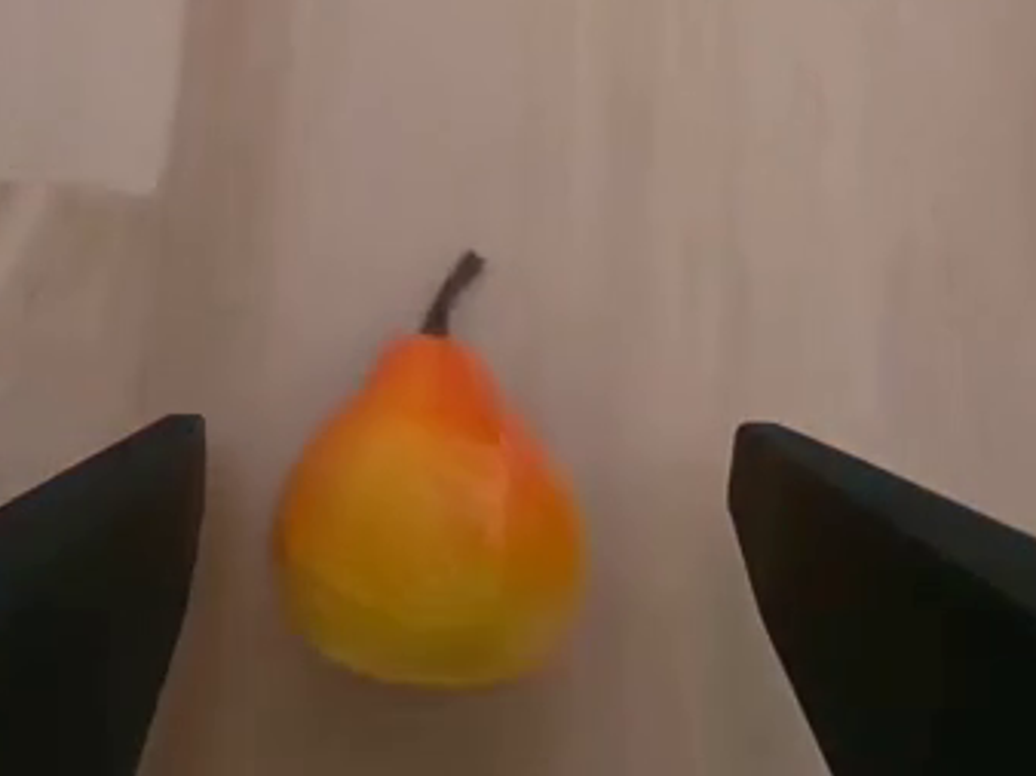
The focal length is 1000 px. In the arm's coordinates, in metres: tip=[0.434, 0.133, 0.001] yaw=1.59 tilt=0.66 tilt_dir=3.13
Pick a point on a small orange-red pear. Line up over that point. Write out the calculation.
Small orange-red pear: at (430, 513)
Going straight down, the gripper lands at: (489, 455)
Offset right in the picture ≈ -0.008 m
Offset up in the picture ≈ -0.007 m
Picture right, in the arm's axes = (cos(yaw), sin(yaw)) = (cos(1.59), sin(1.59)) = (-0.019, 1.000)
Picture up, in the arm's axes = (-sin(yaw), cos(yaw)) = (-1.000, -0.019)
Move = offset right × picture right + offset up × picture up = -0.008 × (-0.019, 1.000) + (-0.007) × (-1.000, -0.019) = (0.007, -0.008) m
New position = tip + move = (0.434, 0.133) + (0.007, -0.008) = (0.441, 0.125) m
Distance to move = √(0.007² + (-0.008)²) = 0.011 m
Lined up before the move (within 0.02 m)? 0.011 < 0.02, so yes
